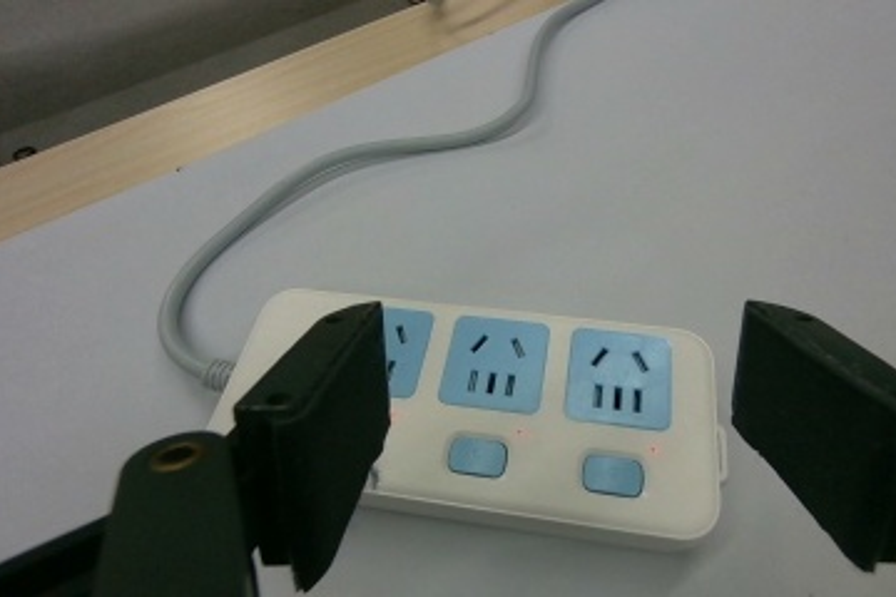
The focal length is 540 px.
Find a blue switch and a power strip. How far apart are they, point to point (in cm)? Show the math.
Blue switch: at (613, 473), depth ~ 16.5 cm
Power strip: at (558, 439), depth ~ 17.1 cm
Offset in the image plane ~ 1.9 cm
Depth offset = 17.1 - 16.5 = 0.6 cm
Distance = sqrt(offset in the image plane**2 + depth offset**2) = sqrt(1.9**2 + 0.6**2) = 2.0 cm
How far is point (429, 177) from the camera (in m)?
0.280
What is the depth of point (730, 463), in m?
0.195
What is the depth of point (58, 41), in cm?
167.4
